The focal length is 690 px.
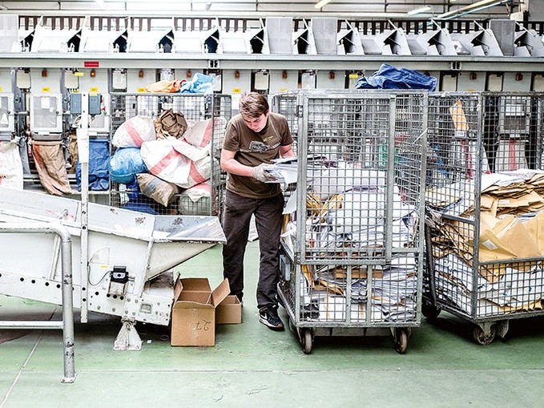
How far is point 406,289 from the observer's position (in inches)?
145

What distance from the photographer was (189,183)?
615cm

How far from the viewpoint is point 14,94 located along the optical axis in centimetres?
763

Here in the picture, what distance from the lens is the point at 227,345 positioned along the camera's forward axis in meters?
3.79

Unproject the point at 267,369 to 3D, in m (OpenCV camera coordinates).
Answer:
(-0.02, 0.82, 3.45)

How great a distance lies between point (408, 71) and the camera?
392 cm

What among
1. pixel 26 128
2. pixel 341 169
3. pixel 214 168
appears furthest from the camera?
pixel 26 128

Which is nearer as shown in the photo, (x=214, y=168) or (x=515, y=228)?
(x=515, y=228)

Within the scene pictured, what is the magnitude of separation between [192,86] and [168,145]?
62 centimetres

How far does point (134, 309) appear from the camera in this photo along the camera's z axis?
12.1 feet

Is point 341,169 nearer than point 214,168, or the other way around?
point 341,169

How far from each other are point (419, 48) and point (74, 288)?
205 inches

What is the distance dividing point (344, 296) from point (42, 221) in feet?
5.52

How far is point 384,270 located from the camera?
3.70 m

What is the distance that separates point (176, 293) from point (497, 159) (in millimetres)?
2385

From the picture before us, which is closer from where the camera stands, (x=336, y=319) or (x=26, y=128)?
(x=336, y=319)

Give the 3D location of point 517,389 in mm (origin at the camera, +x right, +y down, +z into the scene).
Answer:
(1143, 863, 3217)

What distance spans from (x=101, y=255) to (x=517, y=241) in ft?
7.35

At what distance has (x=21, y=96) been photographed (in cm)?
811

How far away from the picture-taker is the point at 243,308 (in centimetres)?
452

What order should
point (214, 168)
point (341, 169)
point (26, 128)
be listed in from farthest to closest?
point (26, 128) → point (214, 168) → point (341, 169)

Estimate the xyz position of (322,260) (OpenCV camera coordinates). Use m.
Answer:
(0.26, 0.29, 3.57)

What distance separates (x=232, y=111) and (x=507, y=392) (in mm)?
4801
